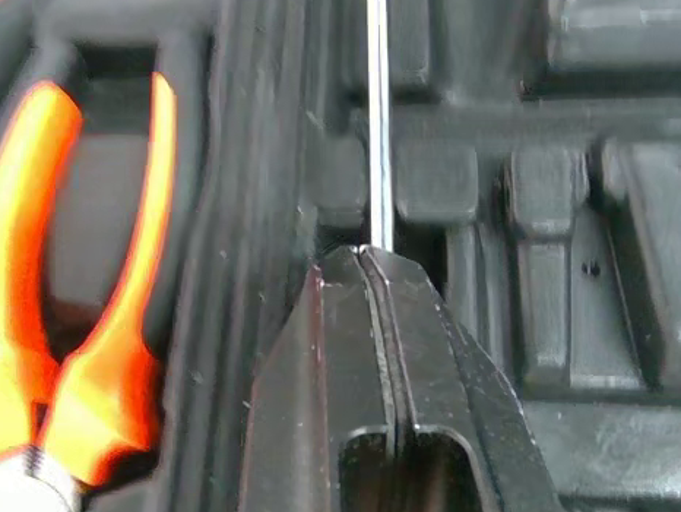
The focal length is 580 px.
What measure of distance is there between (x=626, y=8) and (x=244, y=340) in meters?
0.110

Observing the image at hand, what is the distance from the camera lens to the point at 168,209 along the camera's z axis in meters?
0.119

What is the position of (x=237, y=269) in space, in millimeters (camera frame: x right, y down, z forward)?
(-20, 3, 111)

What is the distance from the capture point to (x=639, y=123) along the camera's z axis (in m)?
0.136

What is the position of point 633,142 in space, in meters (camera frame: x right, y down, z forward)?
(0.059, -0.023, 0.118)

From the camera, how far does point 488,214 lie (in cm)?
11.9

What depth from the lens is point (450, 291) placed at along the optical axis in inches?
4.44

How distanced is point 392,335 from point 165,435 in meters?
0.044

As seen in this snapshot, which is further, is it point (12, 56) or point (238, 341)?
point (12, 56)

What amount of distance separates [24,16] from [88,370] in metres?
0.100

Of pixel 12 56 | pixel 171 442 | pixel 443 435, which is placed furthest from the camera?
pixel 12 56

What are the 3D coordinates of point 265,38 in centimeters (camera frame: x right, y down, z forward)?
(-1.8, -5.0, 13.1)

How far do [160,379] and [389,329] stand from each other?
4.6 cm

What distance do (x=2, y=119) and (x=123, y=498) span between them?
93mm

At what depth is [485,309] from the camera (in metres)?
0.110

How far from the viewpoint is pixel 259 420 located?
80 mm

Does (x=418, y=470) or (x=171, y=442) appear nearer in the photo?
(x=418, y=470)

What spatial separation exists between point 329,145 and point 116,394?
66mm

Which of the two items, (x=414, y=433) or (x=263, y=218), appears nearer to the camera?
(x=414, y=433)

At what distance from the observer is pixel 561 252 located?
11.2cm

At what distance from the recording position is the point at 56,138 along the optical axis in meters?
0.134

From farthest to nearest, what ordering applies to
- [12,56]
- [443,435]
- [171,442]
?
[12,56], [171,442], [443,435]

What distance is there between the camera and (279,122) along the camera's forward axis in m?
0.122
